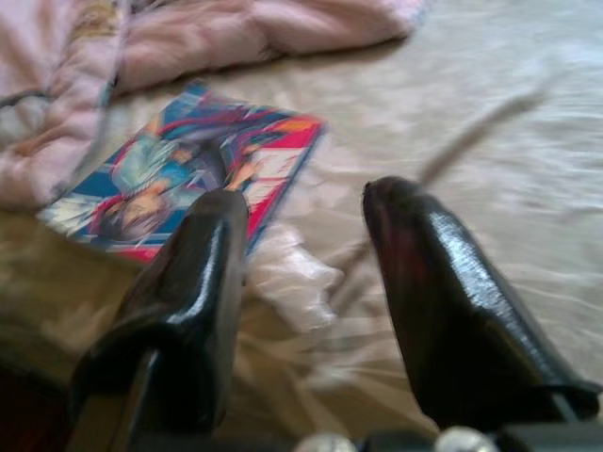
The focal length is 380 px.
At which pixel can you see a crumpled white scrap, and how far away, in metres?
(286,273), 0.232 metres

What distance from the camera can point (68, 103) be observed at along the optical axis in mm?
339

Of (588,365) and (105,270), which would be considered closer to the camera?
(588,365)

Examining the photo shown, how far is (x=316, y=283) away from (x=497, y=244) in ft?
0.475

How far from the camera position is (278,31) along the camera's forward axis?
0.454m

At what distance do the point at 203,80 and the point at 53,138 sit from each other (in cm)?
17.7

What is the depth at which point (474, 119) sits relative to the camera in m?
0.395

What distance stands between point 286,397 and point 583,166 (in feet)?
1.074

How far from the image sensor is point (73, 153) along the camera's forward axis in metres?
0.315

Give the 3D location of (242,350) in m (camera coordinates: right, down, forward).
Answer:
(-0.036, 0.079, 0.234)

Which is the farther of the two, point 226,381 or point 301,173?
point 301,173

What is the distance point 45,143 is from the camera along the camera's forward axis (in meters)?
0.315

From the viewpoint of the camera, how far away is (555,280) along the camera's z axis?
252 mm

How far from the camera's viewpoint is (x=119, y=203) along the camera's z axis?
279mm

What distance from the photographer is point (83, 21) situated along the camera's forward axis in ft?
1.328

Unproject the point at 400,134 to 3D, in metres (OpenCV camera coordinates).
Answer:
(0.099, -0.087, 0.372)

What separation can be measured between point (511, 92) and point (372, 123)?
7.37 inches

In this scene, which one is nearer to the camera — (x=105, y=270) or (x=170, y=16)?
(x=105, y=270)
